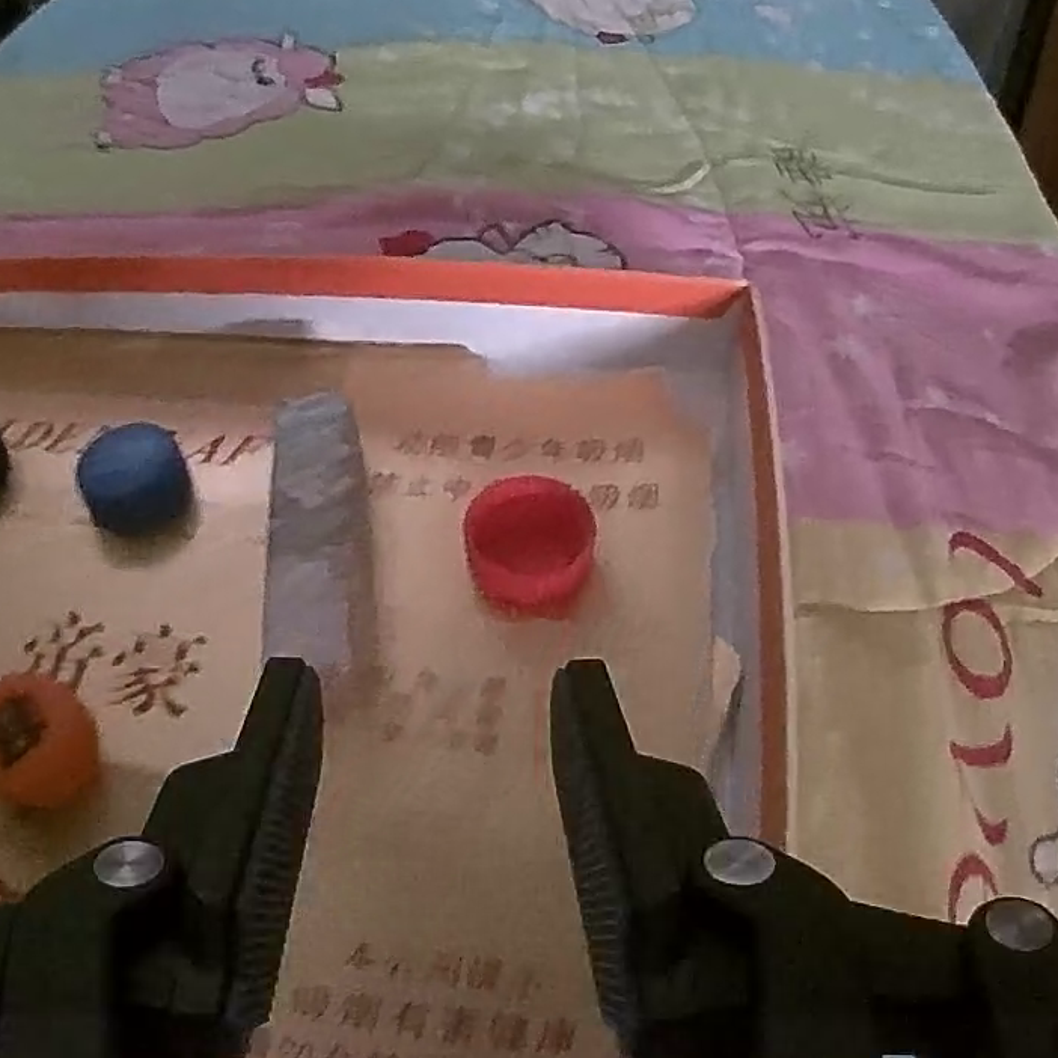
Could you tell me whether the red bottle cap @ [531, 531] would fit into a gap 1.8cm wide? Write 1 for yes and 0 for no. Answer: 0
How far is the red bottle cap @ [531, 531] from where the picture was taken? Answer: The camera is 21.3cm from the red bottle cap @ [531, 531].
